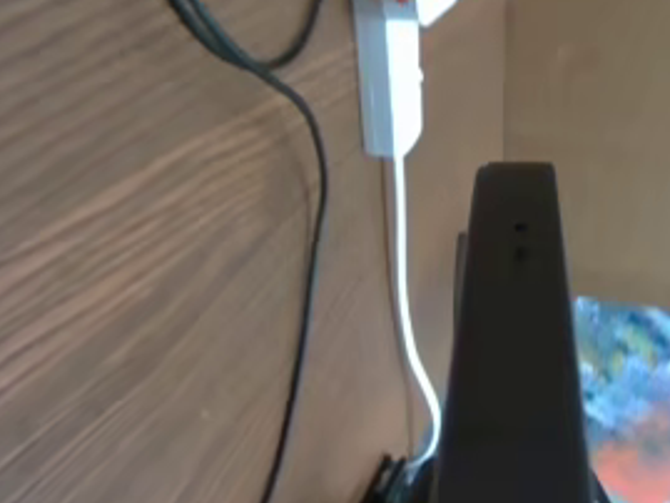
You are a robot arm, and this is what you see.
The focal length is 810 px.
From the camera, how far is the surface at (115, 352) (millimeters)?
It's 372 millimeters away.

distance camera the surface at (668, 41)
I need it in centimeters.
Somewhere near 82.8 centimeters.

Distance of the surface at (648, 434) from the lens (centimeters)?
109.2 centimeters from the camera.

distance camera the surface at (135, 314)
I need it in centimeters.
Close to 38.0 centimeters.

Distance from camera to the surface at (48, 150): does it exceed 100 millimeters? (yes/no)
Yes.

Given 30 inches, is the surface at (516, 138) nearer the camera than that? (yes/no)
No.

